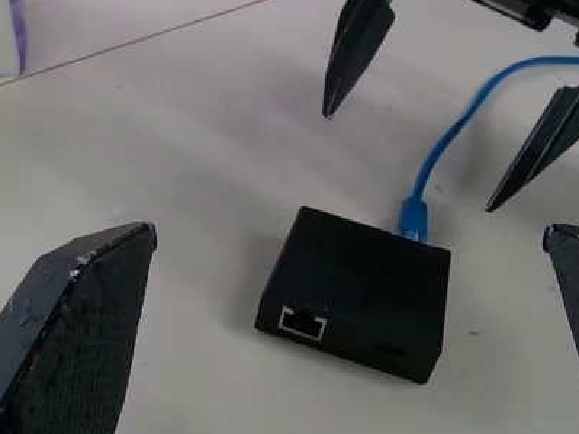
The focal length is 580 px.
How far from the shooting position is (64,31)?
0.301 metres

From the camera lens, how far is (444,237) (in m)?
0.226

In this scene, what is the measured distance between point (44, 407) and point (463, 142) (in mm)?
250

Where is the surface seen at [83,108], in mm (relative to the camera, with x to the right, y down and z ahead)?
(-91, -48, 253)

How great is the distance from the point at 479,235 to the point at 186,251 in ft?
0.378

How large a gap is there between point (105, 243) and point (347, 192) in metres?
0.165

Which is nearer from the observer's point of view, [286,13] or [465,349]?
[465,349]

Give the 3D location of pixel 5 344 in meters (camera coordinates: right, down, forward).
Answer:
(-0.031, 0.014, 0.063)

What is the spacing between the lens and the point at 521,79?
0.343 metres

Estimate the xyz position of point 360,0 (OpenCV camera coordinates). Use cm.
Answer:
(2.9, -8.9, 23.3)

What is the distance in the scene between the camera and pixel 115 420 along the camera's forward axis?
8.3cm

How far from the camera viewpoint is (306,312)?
17.1 cm

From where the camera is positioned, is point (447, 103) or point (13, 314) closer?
point (13, 314)

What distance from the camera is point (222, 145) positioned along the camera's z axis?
248 millimetres

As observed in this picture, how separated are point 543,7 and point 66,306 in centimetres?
19.7

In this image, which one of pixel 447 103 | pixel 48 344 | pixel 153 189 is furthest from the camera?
pixel 447 103

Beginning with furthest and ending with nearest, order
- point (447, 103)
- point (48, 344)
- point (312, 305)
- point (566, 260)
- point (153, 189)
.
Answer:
1. point (447, 103)
2. point (153, 189)
3. point (312, 305)
4. point (566, 260)
5. point (48, 344)

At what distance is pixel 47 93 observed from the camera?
0.257 m

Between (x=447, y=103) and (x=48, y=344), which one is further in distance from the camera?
(x=447, y=103)

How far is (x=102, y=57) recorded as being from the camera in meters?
0.287

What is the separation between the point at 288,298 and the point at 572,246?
9.4 centimetres

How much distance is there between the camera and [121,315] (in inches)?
3.35

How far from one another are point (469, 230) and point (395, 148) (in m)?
0.056
